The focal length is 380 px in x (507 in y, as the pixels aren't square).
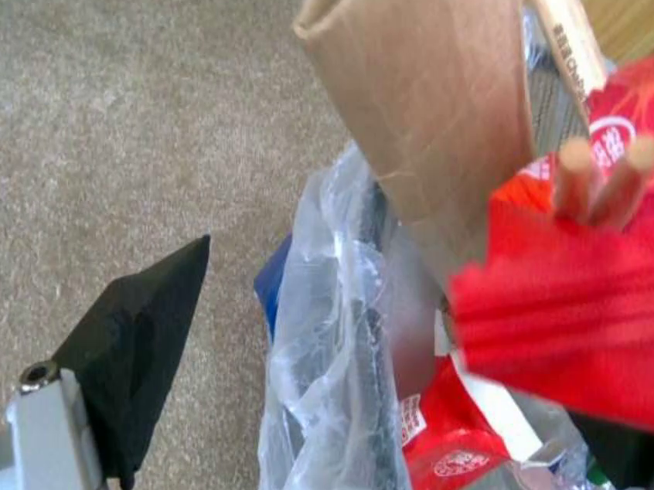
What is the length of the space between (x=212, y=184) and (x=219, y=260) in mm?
65

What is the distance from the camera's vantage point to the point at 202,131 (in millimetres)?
417

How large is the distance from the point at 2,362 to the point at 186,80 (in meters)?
0.267

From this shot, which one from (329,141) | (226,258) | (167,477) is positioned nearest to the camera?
(167,477)

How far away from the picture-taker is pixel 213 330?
14.26 inches

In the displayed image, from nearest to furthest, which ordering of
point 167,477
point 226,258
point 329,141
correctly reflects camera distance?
1. point 167,477
2. point 226,258
3. point 329,141

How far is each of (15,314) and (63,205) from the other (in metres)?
0.082

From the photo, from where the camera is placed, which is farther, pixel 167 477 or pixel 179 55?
pixel 179 55

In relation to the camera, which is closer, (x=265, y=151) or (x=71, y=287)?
(x=71, y=287)

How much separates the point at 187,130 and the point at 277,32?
16.6 centimetres

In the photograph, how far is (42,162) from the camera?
13.78 inches

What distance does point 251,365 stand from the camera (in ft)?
1.201

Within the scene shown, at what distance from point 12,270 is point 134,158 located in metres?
0.127

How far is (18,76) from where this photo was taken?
36.5 centimetres

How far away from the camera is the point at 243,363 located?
36.4 centimetres

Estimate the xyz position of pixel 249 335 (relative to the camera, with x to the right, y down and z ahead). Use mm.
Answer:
(-77, 67, 373)

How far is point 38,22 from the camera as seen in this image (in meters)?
0.387

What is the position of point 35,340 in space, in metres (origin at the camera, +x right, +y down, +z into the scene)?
(-0.243, 0.060, 0.308)

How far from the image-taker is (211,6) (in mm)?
470

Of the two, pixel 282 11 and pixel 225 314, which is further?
pixel 282 11

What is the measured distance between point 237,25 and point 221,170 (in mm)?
158

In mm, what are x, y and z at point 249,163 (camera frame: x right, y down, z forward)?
(-88, -69, 428)

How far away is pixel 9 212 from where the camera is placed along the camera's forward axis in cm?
32.9
